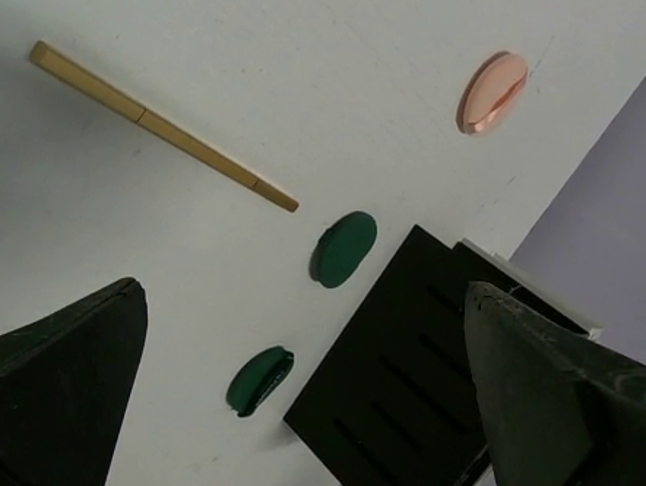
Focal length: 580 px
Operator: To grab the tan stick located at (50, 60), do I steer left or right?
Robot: Left
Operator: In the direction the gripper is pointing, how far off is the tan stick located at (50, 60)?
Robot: 60 mm
